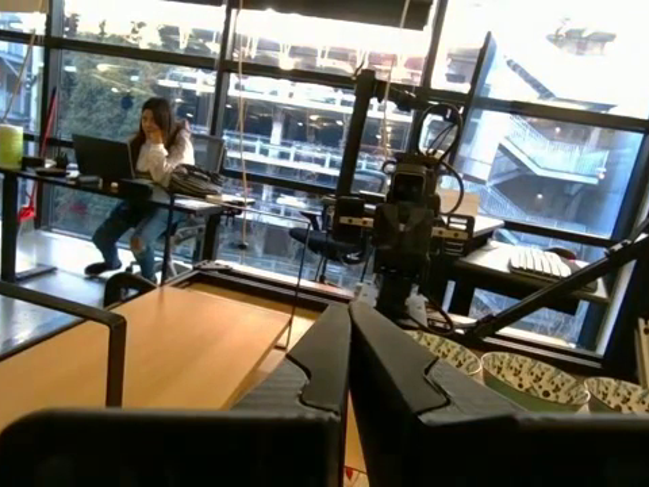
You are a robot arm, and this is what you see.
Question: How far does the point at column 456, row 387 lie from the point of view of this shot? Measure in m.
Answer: About 0.064 meters.

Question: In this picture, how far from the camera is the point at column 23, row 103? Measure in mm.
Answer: The depth is 3237 millimeters.

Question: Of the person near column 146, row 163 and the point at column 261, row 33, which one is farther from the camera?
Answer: The point at column 261, row 33 is deeper.

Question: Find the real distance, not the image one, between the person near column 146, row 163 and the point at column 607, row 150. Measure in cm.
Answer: Around 289.8 centimeters, point to point.

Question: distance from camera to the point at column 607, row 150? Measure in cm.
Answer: 296.7 centimeters from the camera.

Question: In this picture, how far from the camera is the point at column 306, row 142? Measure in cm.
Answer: I'd estimate 323.7 centimeters.

